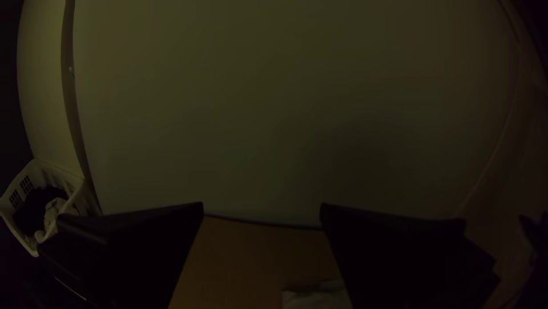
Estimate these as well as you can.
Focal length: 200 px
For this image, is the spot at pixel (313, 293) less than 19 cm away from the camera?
no
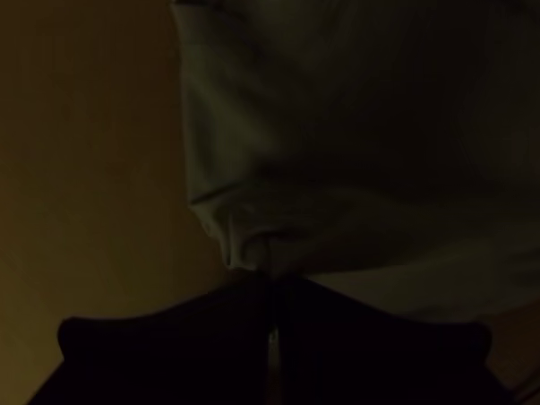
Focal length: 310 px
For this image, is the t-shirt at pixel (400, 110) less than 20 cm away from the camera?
yes
